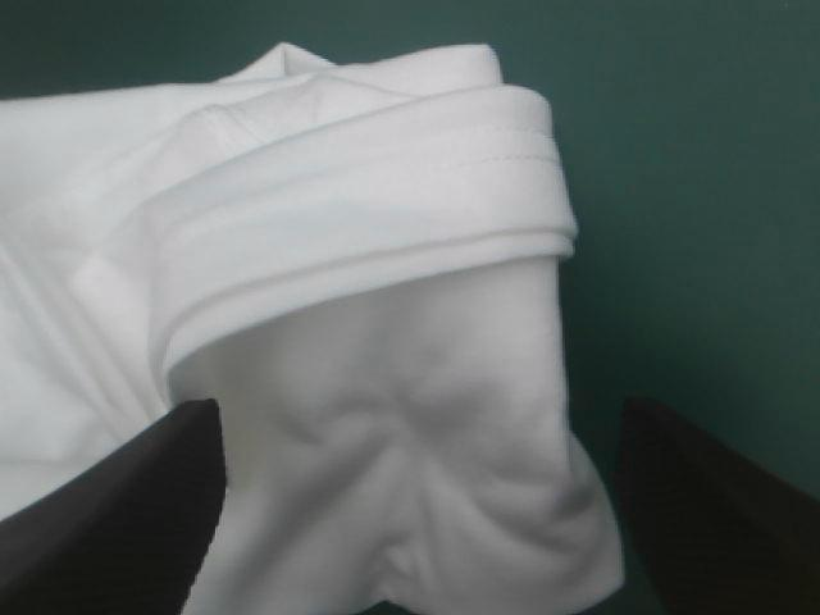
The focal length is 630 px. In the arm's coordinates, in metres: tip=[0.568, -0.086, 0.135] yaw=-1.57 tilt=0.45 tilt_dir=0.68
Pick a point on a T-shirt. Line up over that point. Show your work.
T-shirt: pixel (373, 269)
Going straight down, the gripper lands at: (441, 419)
Offset right in the picture ~ -0.014 m
Offset up in the picture ~ 0.033 m
Picture right, in the arm's axes = (cos(yaw), sin(yaw)) = (cos(-1.57), sin(-1.57)) = (0.001, -1.000)
Picture up, in the arm's axes = (-sin(yaw), cos(yaw)) = (1.000, 0.001)
Move = offset right * picture right + offset up * picture up = -0.014 * (0.001, -1.000) + 0.033 * (1.000, 0.001) = (0.033, 0.014) m
Target = tip + move = (0.568, -0.086) + (0.033, 0.014) = (0.601, -0.072) m
Distance to move = sqrt(0.033**2 + 0.014**2) = 0.036 m
Lined up already (within 0.02 m)? 0.036 >= 0.02, so no
